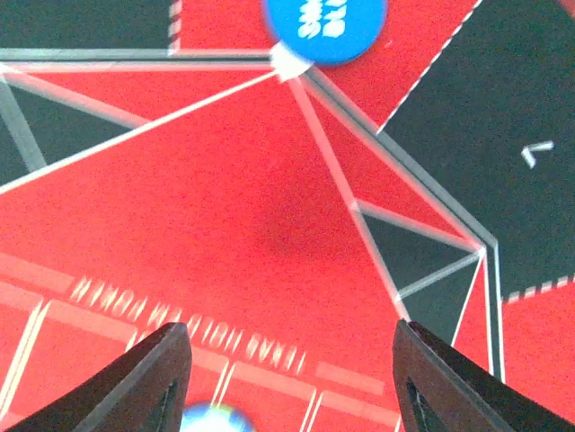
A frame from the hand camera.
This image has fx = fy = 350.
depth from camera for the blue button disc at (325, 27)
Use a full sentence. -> The distance between the lens and the blue button disc at (325, 27) is 13.7 cm.
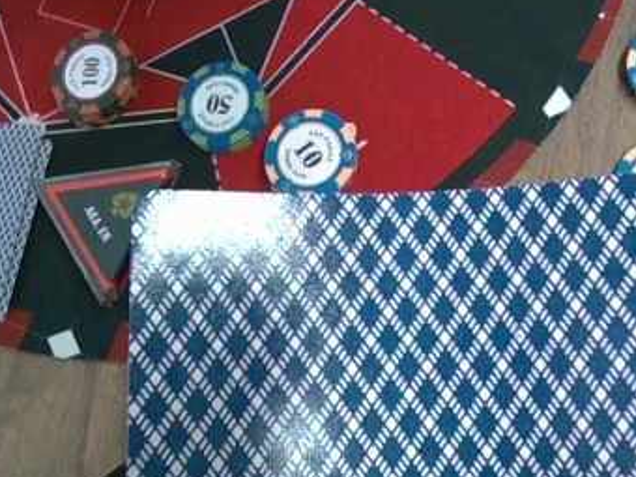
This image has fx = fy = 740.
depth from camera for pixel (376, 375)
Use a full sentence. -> The distance between the lens and pixel (376, 375) is 7.7 cm.
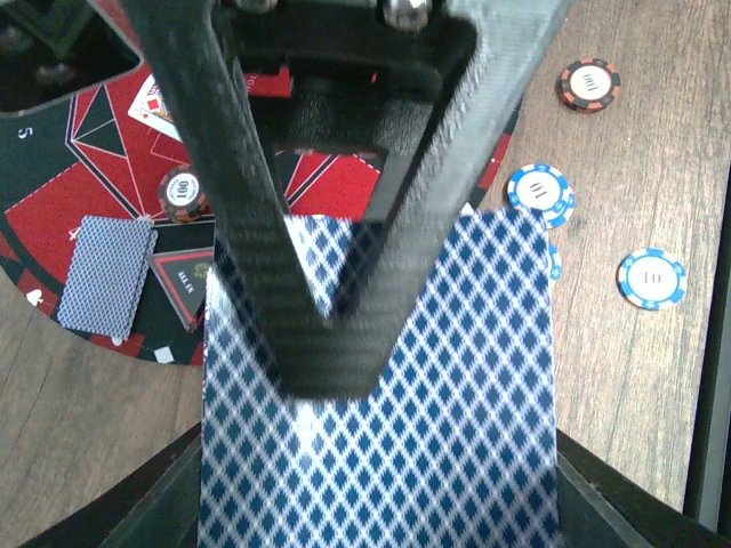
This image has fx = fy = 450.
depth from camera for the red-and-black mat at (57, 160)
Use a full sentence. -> The distance between the lens and the red-and-black mat at (57, 160) is 37.5 cm.
